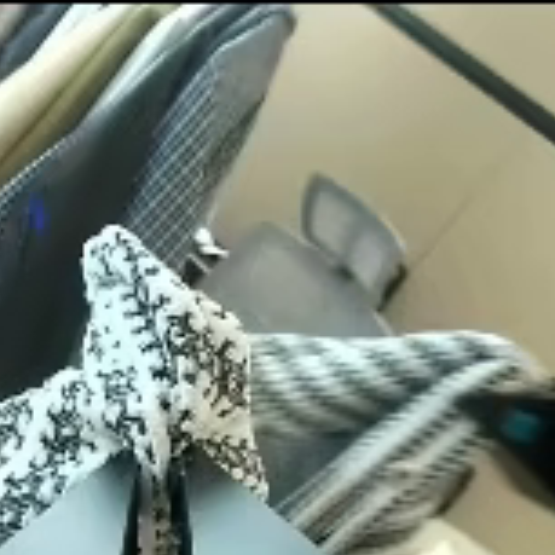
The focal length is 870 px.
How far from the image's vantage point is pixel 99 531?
0.121 meters

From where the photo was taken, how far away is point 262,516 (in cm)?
12.4

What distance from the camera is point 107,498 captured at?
0.434 ft

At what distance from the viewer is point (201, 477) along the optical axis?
14.2cm

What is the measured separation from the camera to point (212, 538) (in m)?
0.119

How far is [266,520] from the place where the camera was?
12.3 centimetres

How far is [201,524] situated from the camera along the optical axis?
125 millimetres

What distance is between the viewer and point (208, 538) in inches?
4.70
